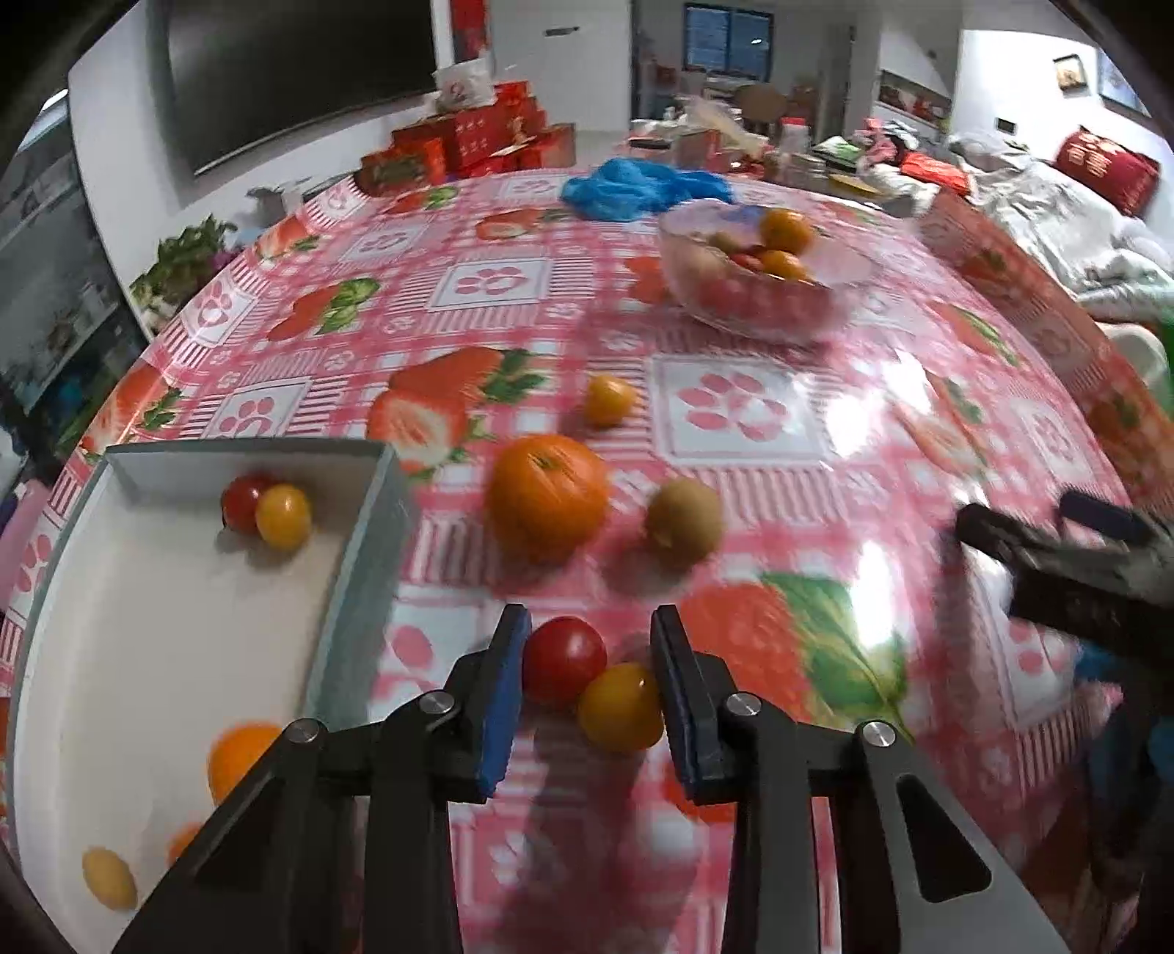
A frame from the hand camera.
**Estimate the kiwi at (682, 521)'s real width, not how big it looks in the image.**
Approx. 1.0 inches

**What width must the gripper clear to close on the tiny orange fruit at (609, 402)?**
Approx. 0.8 inches

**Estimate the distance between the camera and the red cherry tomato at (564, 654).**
Approx. 4.2 inches

